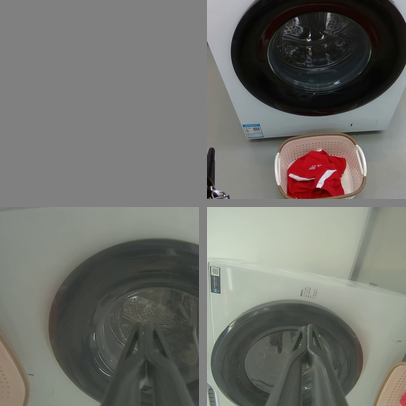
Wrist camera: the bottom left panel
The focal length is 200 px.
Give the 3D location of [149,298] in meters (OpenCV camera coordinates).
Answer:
(0.108, -0.018, 0.418)

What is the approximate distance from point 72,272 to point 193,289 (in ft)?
0.751

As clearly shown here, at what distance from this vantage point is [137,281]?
37.5 centimetres

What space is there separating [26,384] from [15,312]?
0.583 feet

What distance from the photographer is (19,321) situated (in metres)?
0.543

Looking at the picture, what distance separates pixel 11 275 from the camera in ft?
1.560

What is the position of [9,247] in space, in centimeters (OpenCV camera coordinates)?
(-17.0, -11.5, 44.0)

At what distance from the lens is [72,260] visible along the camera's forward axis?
1.327 feet

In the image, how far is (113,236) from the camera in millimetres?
355

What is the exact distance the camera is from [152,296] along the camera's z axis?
0.411 metres

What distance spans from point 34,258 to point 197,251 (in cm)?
31.2

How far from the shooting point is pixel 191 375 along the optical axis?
460 millimetres

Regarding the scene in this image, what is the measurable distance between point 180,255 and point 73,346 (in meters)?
0.303

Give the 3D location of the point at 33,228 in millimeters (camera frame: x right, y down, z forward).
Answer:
(-116, -142, 403)

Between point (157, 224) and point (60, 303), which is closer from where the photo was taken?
point (157, 224)

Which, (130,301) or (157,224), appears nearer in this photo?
(157,224)

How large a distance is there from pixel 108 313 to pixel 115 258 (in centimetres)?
14.1

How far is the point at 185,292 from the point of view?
362mm

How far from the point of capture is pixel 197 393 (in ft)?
1.453

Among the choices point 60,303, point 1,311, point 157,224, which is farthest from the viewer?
point 1,311

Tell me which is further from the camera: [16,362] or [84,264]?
[16,362]

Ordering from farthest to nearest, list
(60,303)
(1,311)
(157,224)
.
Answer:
1. (1,311)
2. (60,303)
3. (157,224)

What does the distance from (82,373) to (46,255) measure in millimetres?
274
